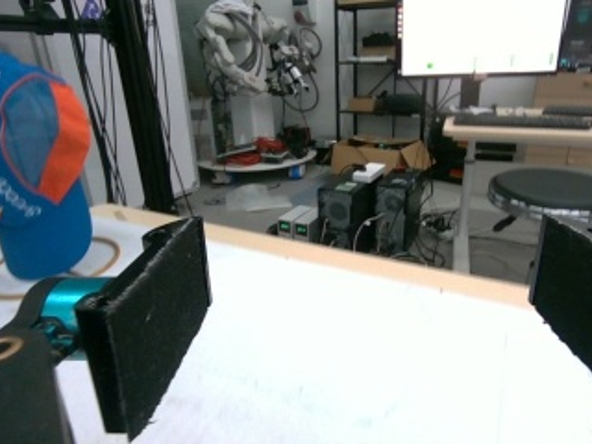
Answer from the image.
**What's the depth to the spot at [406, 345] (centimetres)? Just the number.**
36

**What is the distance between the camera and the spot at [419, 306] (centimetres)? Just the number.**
42

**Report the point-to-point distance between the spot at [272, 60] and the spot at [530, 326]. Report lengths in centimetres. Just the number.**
326

